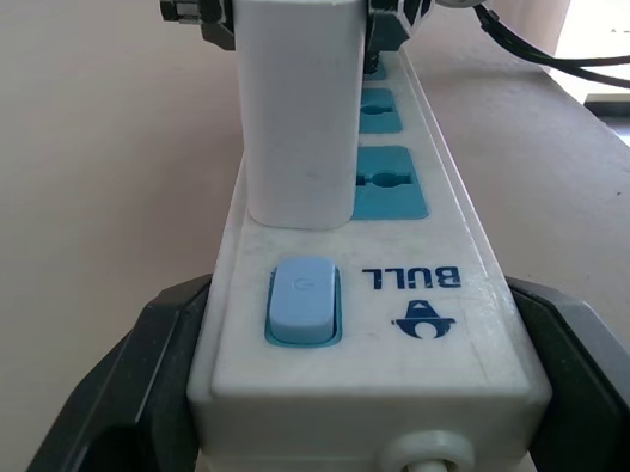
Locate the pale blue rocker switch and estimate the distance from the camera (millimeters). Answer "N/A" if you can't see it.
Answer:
[301, 304], 81 mm
